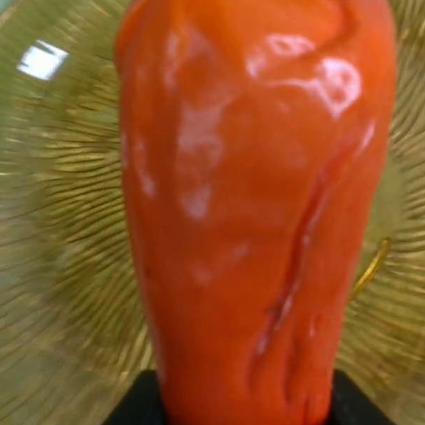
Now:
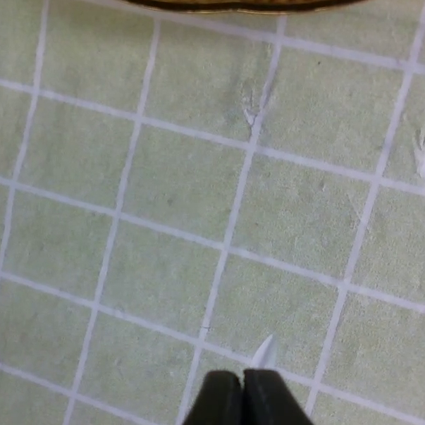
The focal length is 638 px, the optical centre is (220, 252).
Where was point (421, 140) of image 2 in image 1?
out of view
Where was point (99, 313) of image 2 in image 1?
out of view
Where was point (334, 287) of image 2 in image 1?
out of view
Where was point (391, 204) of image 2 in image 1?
out of view
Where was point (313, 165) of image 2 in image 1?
out of view
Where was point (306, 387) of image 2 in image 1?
out of view
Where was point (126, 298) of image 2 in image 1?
out of view
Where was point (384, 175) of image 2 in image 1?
out of view
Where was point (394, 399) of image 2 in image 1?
out of view
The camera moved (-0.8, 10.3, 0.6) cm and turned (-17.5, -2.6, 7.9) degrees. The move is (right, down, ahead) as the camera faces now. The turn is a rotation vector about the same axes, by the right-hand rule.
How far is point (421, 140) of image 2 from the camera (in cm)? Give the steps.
In image 1: out of view, so can't triangulate
Depth: about 22.6 cm
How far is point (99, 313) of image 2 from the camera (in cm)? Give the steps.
In image 1: out of view, so can't triangulate
Depth: about 26.9 cm
